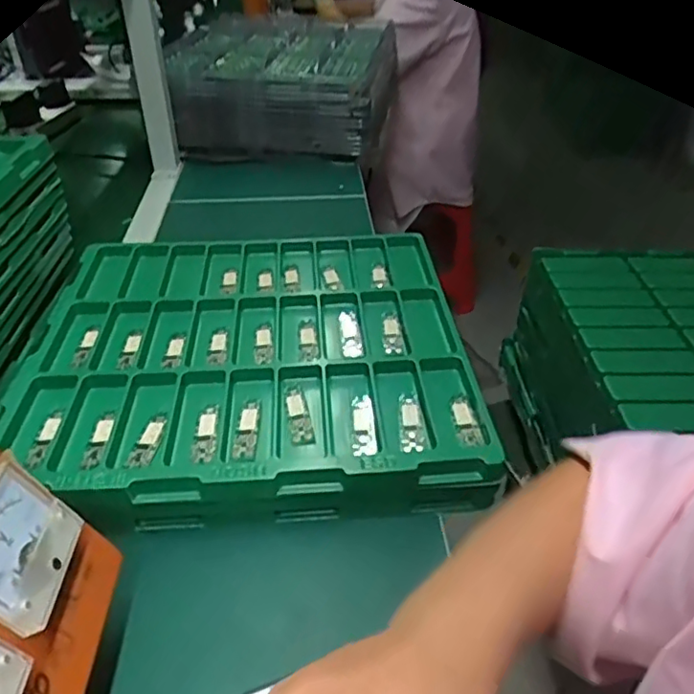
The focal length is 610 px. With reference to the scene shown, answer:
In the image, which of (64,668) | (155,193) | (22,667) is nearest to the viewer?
(22,667)

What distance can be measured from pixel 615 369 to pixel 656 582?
0.390 metres

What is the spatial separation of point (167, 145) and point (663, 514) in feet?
2.964

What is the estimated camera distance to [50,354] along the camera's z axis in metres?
0.555

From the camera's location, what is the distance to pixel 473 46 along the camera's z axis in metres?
1.533

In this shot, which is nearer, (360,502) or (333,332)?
(360,502)

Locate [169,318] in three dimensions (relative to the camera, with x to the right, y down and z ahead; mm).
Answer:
(-177, -29, 607)

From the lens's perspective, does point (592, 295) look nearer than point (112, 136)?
Yes

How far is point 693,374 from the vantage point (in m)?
0.615

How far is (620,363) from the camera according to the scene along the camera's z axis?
62.7 cm

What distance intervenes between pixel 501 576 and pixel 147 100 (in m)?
0.896

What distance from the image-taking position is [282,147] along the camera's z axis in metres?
1.012

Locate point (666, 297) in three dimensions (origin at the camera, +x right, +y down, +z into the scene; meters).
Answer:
(0.388, -0.060, 0.733)

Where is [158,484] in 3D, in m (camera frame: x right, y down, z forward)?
(-0.136, 0.100, 0.437)

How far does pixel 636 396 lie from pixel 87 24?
1.964 metres

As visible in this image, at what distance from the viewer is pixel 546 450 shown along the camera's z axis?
0.778 metres

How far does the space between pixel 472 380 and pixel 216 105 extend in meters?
0.706

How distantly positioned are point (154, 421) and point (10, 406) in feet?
0.384

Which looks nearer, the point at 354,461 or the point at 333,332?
the point at 354,461

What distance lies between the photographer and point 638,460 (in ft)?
1.082

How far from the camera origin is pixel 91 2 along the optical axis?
1824mm

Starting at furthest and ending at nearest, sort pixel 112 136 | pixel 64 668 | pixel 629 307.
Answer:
1. pixel 112 136
2. pixel 629 307
3. pixel 64 668

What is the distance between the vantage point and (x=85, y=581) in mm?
337
